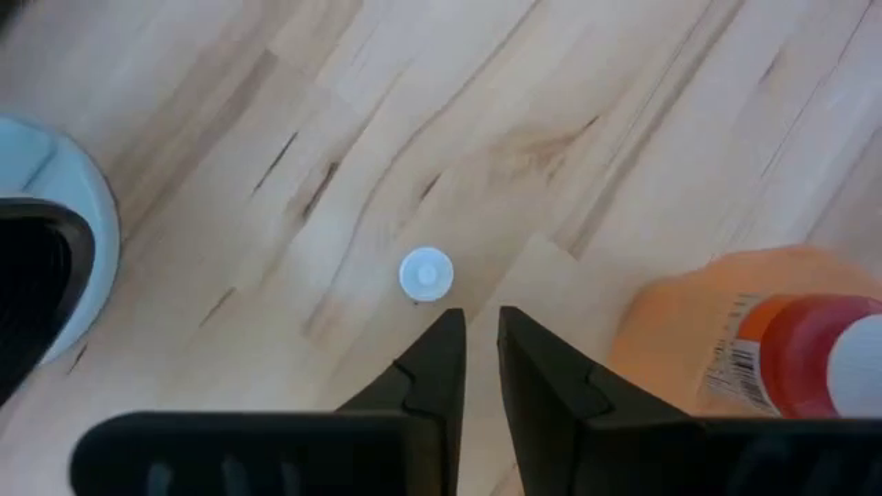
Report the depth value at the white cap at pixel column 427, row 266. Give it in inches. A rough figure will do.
The white cap at pixel column 427, row 266 sits about 7 in away.
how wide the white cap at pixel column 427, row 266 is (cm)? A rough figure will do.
2 cm wide.
